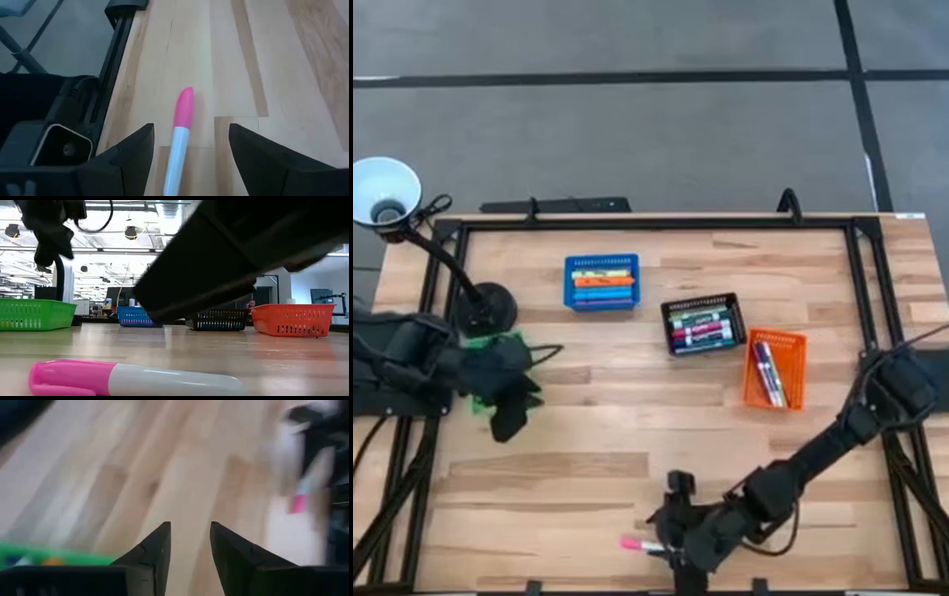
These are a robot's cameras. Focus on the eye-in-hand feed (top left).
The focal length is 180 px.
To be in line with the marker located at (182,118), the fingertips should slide 4 mm left.
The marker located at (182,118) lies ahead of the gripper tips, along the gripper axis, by 26 mm.
